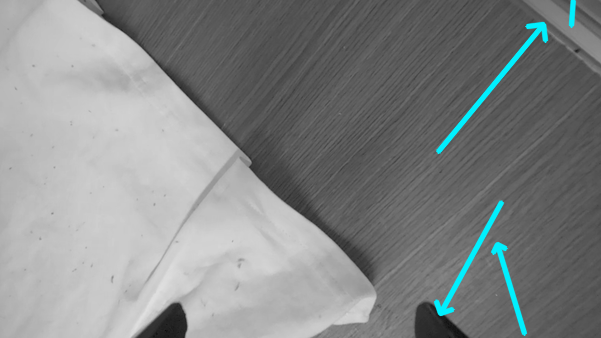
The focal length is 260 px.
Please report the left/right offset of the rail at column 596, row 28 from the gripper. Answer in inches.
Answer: right: 6.6 inches
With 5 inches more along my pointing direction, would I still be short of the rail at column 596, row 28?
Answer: no
